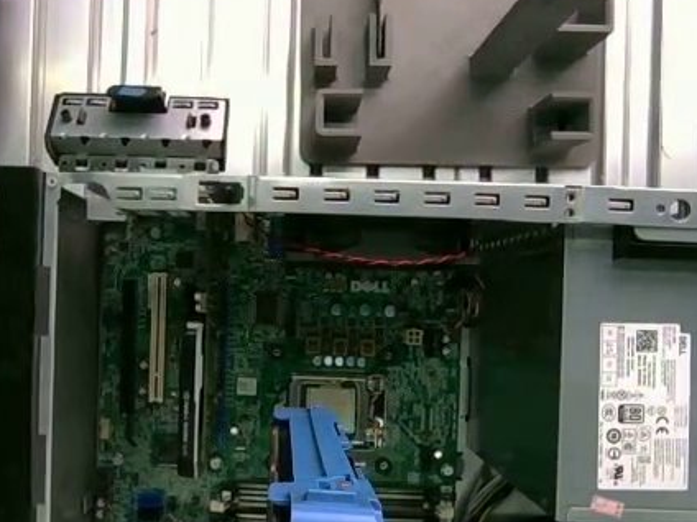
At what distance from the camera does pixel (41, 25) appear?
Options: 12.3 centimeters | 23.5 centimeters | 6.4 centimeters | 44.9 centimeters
44.9 centimeters
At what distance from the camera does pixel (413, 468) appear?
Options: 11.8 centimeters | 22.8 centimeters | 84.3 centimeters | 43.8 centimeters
43.8 centimeters
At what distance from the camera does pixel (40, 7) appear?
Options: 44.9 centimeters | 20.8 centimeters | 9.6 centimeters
44.9 centimeters
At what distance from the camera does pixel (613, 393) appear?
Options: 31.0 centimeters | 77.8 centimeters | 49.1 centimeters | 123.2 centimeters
31.0 centimeters
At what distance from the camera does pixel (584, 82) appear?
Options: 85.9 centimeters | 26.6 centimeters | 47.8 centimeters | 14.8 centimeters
47.8 centimeters
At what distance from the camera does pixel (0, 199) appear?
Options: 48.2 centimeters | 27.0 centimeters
27.0 centimeters
